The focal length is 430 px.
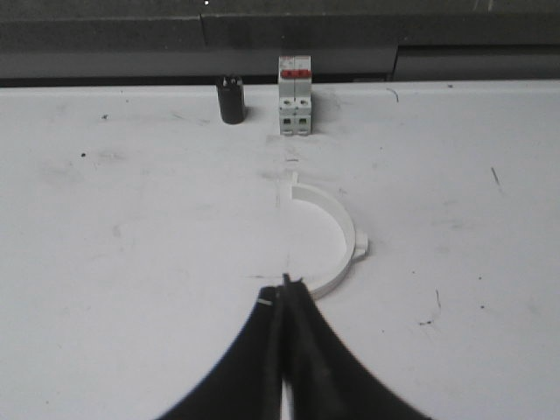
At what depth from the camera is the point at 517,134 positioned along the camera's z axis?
0.479m

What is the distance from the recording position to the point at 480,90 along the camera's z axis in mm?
528

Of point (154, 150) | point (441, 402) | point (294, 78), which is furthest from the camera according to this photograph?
point (154, 150)

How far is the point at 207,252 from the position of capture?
15.69 inches

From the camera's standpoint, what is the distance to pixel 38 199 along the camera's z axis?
44.2cm

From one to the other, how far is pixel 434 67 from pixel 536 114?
5.07 inches

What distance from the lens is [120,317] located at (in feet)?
1.187

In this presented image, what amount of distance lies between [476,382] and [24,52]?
0.587m

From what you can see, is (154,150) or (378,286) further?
(154,150)

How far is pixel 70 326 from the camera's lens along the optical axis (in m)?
0.358

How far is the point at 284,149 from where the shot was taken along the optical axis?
47.8cm

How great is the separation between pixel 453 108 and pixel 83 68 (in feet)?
1.496

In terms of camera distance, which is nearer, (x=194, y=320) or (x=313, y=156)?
(x=194, y=320)

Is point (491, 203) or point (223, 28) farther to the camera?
point (223, 28)

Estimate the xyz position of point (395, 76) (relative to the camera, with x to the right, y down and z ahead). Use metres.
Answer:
(0.150, -0.158, 0.554)

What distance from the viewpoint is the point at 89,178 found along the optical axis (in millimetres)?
459

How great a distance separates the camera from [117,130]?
0.504 metres

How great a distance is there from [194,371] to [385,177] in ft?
0.856

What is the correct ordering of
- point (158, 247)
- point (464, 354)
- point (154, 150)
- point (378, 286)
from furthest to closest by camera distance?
1. point (154, 150)
2. point (158, 247)
3. point (378, 286)
4. point (464, 354)

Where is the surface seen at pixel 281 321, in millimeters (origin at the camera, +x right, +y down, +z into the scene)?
(1, 26, 92)

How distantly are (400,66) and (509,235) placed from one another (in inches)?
9.92

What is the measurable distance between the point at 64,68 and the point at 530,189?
554 millimetres

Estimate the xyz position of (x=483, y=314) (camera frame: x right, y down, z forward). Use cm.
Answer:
(16.7, 9.3, 35.3)
